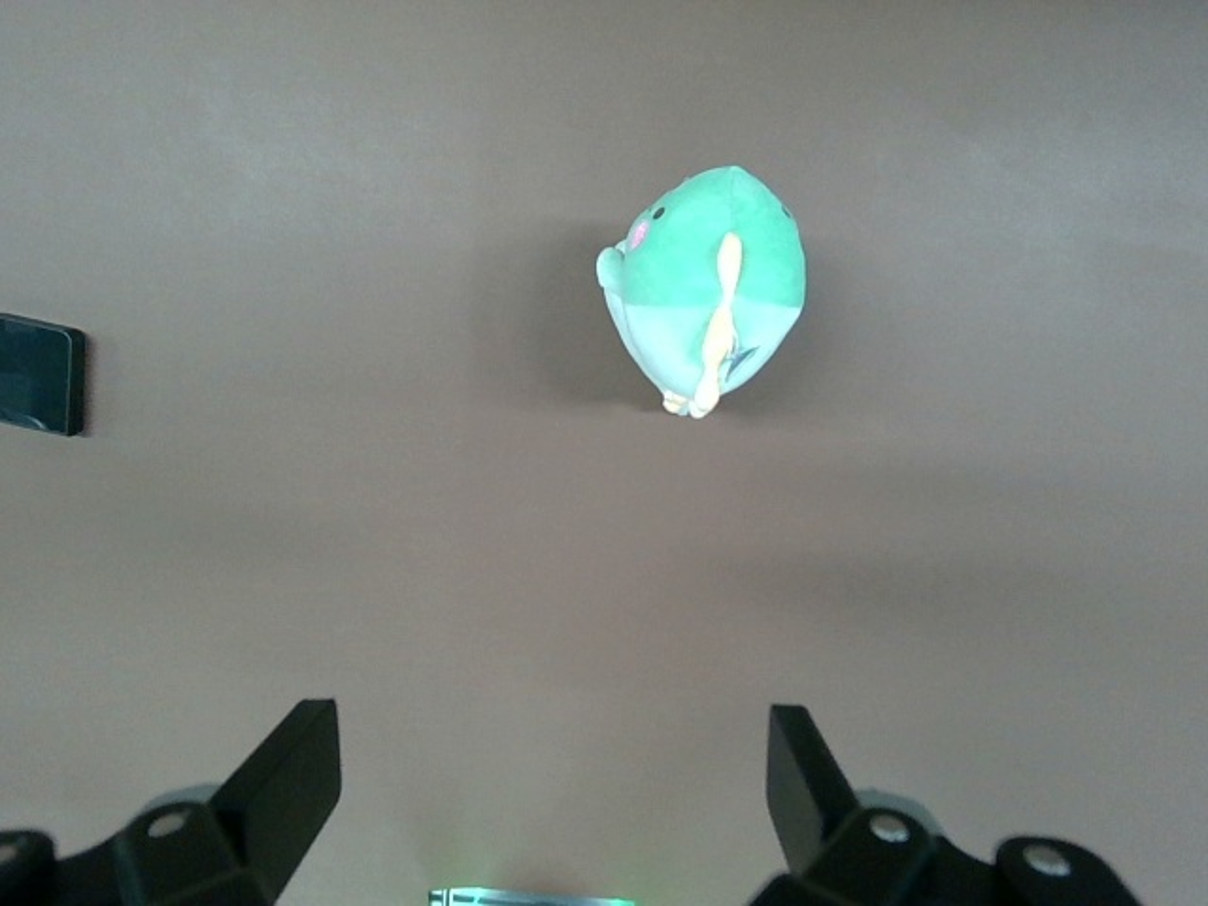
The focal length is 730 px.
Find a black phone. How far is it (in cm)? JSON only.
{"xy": [40, 353], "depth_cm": 55.4}
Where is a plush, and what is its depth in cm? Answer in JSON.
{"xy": [703, 284], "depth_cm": 37.9}
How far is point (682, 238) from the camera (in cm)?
38.3
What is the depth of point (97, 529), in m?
0.601
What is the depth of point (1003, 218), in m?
0.537
